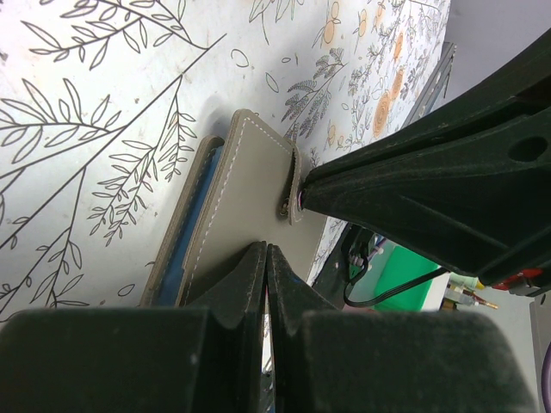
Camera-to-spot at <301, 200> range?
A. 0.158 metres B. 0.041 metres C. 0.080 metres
A
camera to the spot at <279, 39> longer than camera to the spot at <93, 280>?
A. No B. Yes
B
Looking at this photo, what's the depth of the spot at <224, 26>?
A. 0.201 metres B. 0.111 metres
B
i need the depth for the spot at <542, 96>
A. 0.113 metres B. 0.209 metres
A
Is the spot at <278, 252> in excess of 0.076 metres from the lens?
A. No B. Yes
B
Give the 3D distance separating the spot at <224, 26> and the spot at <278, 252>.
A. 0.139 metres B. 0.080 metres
B
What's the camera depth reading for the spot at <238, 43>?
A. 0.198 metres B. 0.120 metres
B
